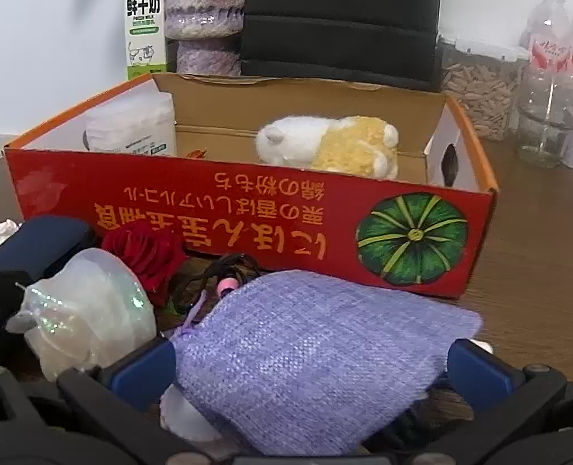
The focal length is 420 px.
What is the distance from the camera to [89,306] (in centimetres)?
15.4

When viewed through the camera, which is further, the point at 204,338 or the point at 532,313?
the point at 532,313

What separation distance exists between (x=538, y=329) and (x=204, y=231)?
20.9 centimetres

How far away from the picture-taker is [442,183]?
1.014 feet

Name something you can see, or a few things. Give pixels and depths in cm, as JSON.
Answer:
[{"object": "red cardboard box", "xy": [228, 208], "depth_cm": 23.0}, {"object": "purple woven pouch", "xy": [312, 354], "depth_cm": 16.5}]

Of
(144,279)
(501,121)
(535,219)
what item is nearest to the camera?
(144,279)

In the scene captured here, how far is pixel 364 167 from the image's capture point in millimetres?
273

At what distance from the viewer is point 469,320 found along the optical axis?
0.199 metres

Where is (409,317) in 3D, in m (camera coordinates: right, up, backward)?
(0.059, -0.041, -0.193)

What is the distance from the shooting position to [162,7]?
0.564m

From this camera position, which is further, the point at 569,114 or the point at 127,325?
the point at 569,114

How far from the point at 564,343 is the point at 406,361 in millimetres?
118

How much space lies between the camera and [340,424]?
0.442 ft

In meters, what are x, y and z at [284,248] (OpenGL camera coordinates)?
(-0.001, -0.009, -0.237)

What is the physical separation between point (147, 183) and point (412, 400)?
0.597 ft

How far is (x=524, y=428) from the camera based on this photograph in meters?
0.062

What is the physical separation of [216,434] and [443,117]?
35.0 centimetres

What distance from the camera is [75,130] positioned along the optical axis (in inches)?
12.78
